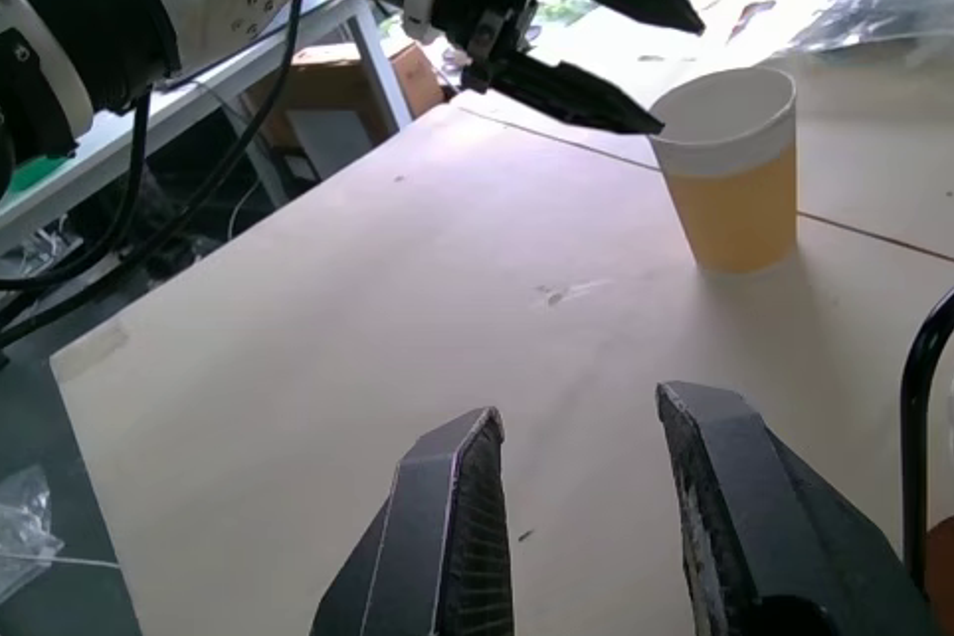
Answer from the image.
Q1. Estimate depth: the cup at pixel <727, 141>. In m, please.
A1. Approximately 0.363 meters.

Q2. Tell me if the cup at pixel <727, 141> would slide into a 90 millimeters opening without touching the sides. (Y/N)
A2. Y

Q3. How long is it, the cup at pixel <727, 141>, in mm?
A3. around 102 millimeters

